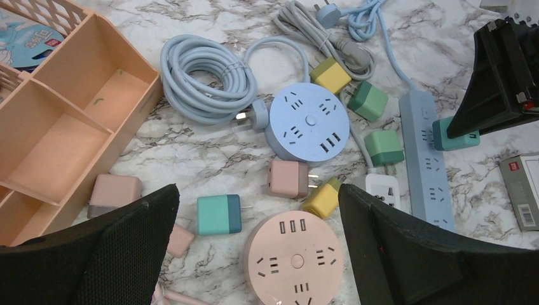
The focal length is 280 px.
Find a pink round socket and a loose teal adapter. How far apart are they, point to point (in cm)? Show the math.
Pink round socket: pixel (293, 257), depth ≈ 29.4 cm
Loose teal adapter: pixel (218, 213), depth ≈ 28.8 cm
Gap across the image ≈ 9.2 cm
Depth gap = 29.4 − 28.8 = 0.6 cm
Distance = √(gap across the image² + depth gap²) = √(9.2² + 0.6²) = 9.2 cm
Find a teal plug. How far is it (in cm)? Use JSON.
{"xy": [459, 142], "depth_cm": 34.1}
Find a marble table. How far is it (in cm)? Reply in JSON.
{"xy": [210, 159], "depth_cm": 32.9}
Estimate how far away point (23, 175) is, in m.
0.253
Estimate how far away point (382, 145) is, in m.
0.367
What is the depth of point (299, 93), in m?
0.354
